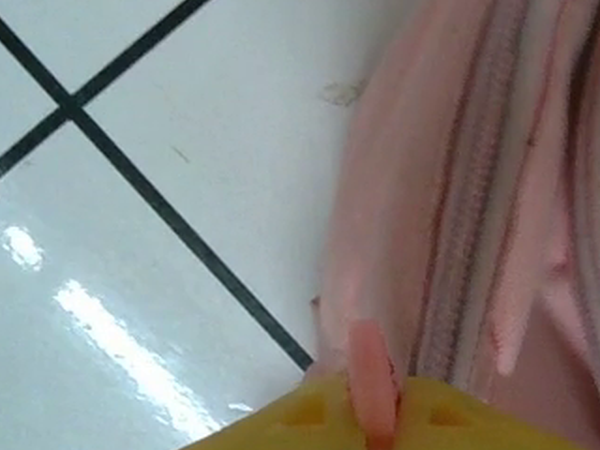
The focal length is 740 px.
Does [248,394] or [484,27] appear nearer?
[484,27]

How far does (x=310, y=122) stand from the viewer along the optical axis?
175mm

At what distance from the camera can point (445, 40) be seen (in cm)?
15.3

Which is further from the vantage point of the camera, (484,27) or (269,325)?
(269,325)

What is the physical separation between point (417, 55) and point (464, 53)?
11mm

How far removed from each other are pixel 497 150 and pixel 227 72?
65mm

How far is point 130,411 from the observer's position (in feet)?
0.645

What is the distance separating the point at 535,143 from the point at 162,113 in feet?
0.279

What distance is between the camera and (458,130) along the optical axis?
15.2 cm

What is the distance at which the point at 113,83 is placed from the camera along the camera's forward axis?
172mm

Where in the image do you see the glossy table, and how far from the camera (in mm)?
[115, 342], 191 mm

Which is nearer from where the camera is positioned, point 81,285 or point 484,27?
point 484,27

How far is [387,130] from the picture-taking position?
16.3cm

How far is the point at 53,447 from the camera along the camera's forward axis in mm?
199

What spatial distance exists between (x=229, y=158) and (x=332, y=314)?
0.045 meters

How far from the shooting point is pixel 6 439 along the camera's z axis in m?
0.199

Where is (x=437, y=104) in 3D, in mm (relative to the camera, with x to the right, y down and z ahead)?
(29, -26, 154)

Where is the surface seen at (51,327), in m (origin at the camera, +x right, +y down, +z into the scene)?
(-0.061, 0.025, 0.190)
